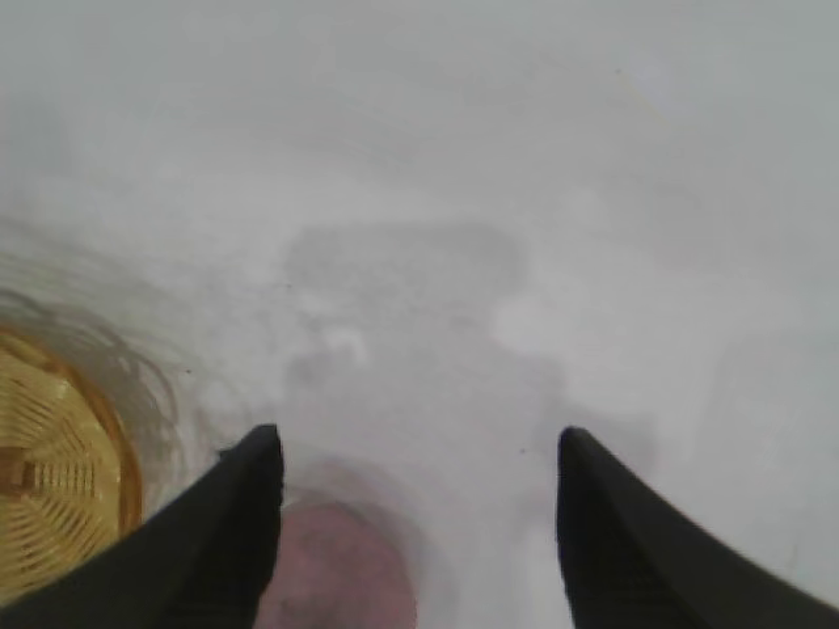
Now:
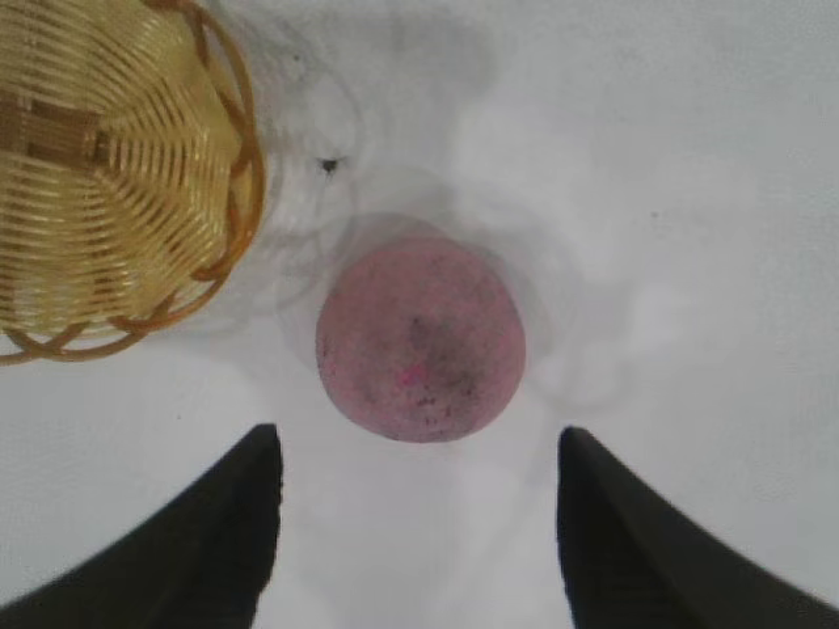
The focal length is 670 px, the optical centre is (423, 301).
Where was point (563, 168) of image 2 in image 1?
[435, 418]
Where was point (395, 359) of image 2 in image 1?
out of view
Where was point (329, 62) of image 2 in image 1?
[219, 366]
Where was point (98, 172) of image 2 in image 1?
[26, 495]
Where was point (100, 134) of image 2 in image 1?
[26, 463]
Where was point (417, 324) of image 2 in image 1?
[293, 600]
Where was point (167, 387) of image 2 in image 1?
out of view
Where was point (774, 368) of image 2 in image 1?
hidden
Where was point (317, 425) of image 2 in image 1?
out of view
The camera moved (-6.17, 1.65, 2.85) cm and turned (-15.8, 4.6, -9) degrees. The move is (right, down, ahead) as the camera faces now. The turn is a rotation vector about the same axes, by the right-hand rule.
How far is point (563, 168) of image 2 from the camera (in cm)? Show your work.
Match in image 1: (435, 418)
Lens distortion: small
With the camera's turn undone = (435, 418) rotated by (15.8, -4.6, 9) degrees = (377, 229)
Parallax in x = 377 - 563 = -186 px
Pixels from centre = 377 - 423 = -46 px
Depth = (focal length · move right - pixels from centre · move ahead) / parallax = (670 · (-6.17) - (-46) · 2.85) / (-186) = (-4133.9 - (-131.1)) / (-186) = -4002.8 / (-186) = 21.5 cm
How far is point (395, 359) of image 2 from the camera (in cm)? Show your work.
Match in image 1: out of view, so can't triangulate
Estimated depth ≈ 18.3 cm
